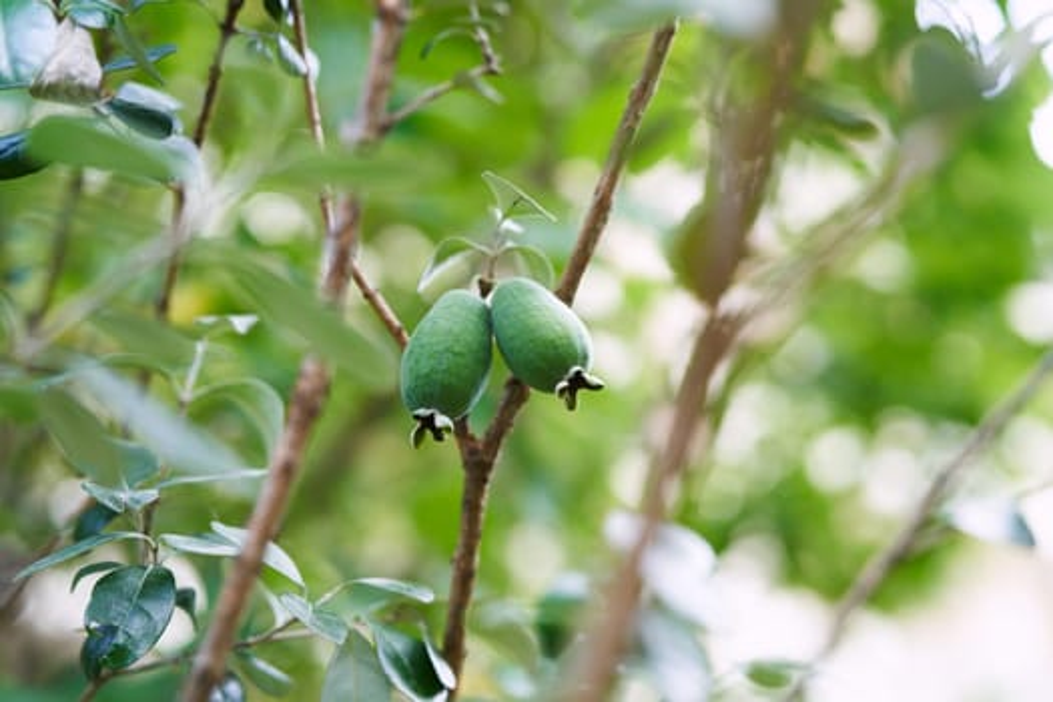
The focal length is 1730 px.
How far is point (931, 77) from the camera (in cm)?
50.1
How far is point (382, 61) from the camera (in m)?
0.61
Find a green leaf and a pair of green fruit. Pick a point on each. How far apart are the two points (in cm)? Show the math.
Green leaf: pixel (313, 323), depth: about 50.4 cm
Pair of green fruit: pixel (470, 352), depth: about 59.7 cm
Gap across the image: about 4.3 cm
Depth gap = 59.7 - 50.4 = 9.3 cm
Total distance = sqrt(gap across the image^2 + depth gap^2) = sqrt(4.3^2 + 9.3^2) = 10.2 cm
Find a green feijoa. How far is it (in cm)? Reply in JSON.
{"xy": [446, 364], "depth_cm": 58.9}
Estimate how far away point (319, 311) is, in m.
0.50
